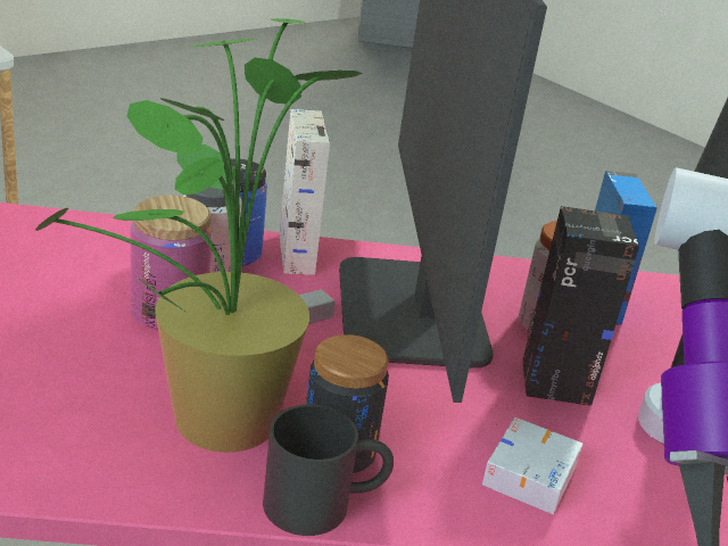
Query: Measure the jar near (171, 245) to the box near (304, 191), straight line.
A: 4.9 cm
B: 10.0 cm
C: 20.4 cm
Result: C
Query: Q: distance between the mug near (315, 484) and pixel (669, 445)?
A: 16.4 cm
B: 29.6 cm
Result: B
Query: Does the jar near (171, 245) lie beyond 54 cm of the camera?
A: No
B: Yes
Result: B
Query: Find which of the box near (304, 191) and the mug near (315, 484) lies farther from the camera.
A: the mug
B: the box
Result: B
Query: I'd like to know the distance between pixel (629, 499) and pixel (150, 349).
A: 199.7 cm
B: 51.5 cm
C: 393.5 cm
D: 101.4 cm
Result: B
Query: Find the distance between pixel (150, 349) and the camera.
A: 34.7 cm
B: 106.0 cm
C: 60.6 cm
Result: B
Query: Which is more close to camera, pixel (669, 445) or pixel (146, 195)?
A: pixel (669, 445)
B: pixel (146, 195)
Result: A
